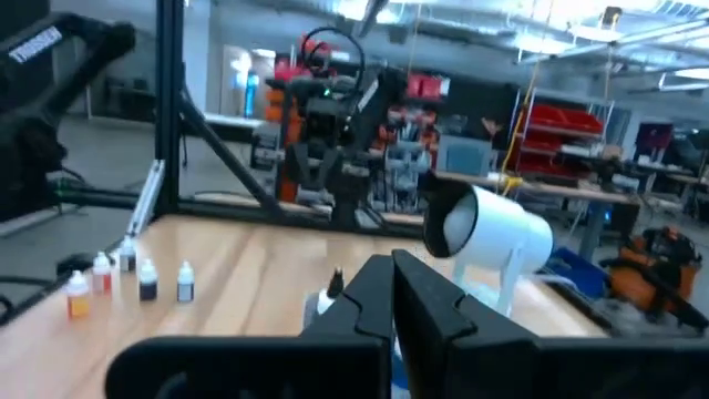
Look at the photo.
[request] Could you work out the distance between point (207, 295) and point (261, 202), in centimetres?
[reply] Best guess: 29.9 cm.
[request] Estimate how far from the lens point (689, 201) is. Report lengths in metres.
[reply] Close to 3.535 m.
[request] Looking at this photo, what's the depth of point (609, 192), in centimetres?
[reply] About 250.9 cm.
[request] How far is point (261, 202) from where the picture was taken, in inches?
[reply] That's 28.9 in.
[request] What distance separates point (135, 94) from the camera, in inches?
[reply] About 165.5 in from the camera.
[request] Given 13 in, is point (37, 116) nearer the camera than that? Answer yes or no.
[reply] No.
